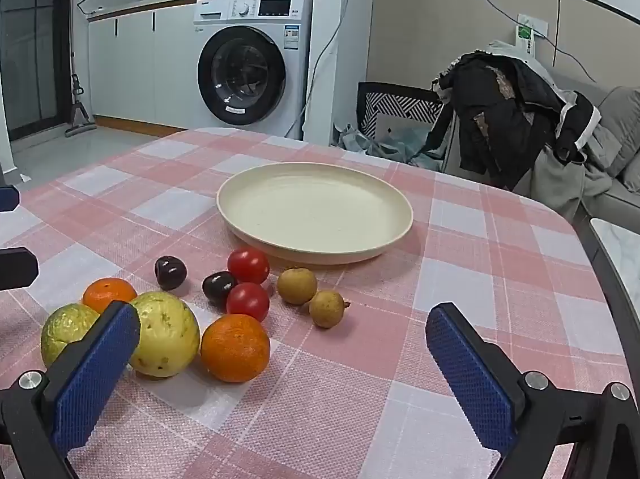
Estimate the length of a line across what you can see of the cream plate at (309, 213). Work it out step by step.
Real size ≈ 18.4 cm
Edges: (221, 214), (412, 214)
Size in the image = 412 - 221 = 191 px
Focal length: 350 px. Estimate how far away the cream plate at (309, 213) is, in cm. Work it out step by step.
Distance = focal length × real size / size in the image = 350 × 18.4 / 191 = 33.7 cm
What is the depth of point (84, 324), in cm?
15.1
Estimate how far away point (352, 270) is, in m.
0.276
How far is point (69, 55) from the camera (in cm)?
189.1
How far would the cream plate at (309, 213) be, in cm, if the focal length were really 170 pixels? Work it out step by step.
Distance = focal length × real size / size in the image = 170 × 18.4 / 191 = 16.4 cm
